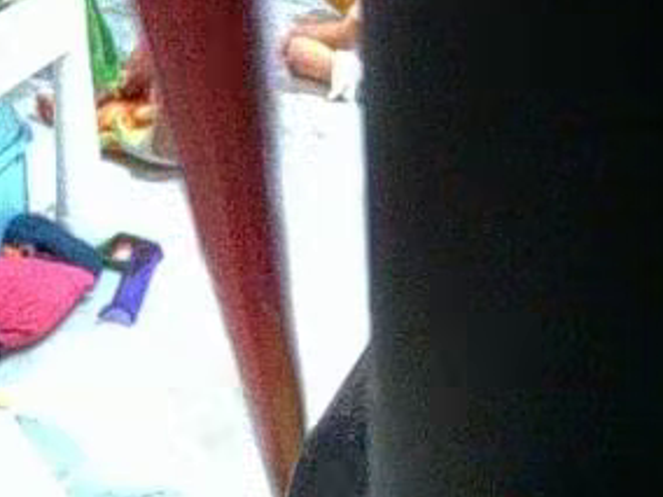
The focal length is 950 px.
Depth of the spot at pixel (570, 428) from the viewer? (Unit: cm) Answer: 6.5 cm.
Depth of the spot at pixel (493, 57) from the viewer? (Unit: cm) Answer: 5.9 cm.
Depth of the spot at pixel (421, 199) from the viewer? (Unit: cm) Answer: 6.3 cm.
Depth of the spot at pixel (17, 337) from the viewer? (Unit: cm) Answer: 122.6 cm.
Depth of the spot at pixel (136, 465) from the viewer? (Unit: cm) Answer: 111.9 cm.
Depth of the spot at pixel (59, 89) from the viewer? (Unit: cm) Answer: 126.5 cm.
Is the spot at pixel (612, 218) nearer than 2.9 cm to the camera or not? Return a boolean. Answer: False
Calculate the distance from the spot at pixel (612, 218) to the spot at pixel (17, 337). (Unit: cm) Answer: 123.6 cm.
